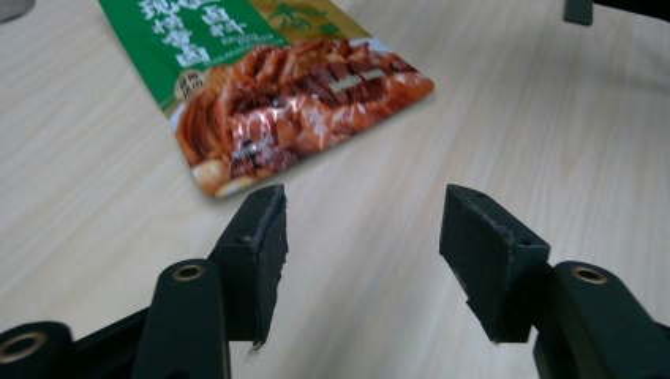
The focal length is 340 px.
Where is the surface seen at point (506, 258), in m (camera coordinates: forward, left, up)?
(0.071, -0.035, -0.014)

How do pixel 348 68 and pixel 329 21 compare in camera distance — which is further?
pixel 329 21

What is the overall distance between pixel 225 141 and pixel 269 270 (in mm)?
137

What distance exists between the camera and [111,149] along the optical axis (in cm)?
20.8

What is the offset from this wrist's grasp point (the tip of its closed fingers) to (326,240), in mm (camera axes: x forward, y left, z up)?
(62, 14, -19)

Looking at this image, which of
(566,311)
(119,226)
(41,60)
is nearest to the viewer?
(566,311)

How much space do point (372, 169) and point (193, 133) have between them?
0.111 m

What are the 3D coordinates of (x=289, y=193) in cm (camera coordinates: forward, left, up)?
(19.1, 2.5, -0.2)

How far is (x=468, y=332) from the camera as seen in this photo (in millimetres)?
152

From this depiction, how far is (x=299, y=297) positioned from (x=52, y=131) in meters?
0.192

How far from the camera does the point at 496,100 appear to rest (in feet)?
0.752

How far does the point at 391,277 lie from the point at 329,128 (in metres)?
0.095

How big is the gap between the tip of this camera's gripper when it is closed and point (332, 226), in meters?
0.068

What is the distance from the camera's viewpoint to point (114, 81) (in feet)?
0.789

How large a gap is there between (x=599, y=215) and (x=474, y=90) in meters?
0.107

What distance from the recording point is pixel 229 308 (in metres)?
0.073

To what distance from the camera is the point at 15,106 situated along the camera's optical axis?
22.7 centimetres

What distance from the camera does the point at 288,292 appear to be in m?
0.162

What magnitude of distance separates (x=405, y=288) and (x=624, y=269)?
11.0cm

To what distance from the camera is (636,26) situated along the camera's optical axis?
27.3 centimetres

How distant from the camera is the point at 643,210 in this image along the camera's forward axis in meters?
0.185

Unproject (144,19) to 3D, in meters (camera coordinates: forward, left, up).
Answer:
(0.266, 0.149, 0.133)

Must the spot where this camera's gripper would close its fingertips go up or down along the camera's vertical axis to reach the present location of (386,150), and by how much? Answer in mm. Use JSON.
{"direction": "up", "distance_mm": 31}

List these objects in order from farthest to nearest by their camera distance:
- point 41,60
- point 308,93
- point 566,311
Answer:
point 41,60 > point 308,93 > point 566,311

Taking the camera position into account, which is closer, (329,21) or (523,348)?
(523,348)

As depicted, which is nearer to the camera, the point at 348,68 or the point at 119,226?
the point at 119,226

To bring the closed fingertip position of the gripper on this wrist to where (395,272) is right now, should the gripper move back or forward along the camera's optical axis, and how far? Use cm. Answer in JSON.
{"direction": "forward", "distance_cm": 5.4}
